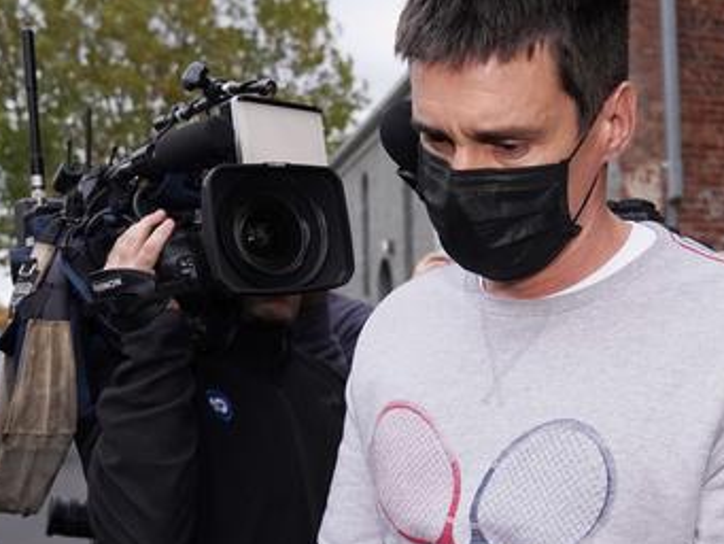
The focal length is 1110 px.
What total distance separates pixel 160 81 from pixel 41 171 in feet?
60.2

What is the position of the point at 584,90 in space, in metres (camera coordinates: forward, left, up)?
(1.46, -0.30, 0.24)

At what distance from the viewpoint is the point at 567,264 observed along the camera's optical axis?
1.51m

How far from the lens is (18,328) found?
8.07 feet

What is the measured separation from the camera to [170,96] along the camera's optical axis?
2104 centimetres

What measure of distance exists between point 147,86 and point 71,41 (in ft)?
4.96

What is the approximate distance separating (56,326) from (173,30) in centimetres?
1942

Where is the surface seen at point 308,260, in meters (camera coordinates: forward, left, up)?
(2.37, 0.11, 0.02)

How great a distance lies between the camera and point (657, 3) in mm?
9605

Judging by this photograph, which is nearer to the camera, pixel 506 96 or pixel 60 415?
pixel 506 96

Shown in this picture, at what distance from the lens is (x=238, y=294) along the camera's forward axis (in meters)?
2.24

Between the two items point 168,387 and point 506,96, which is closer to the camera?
point 506,96

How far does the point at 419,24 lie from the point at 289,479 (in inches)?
49.0

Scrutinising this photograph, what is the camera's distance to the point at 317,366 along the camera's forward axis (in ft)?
8.59

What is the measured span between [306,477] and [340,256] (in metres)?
0.49

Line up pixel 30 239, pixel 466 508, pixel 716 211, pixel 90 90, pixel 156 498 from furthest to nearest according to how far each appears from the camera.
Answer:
pixel 90 90 → pixel 716 211 → pixel 30 239 → pixel 156 498 → pixel 466 508

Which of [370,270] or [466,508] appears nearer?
[466,508]

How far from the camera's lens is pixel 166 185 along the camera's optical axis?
8.14 ft

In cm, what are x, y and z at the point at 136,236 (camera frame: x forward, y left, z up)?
(233, 46, 7)

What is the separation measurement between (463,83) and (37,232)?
4.92 ft

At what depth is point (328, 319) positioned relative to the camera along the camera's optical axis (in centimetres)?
282

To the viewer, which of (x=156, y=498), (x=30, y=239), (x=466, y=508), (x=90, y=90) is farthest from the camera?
(x=90, y=90)

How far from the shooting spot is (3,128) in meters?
21.5
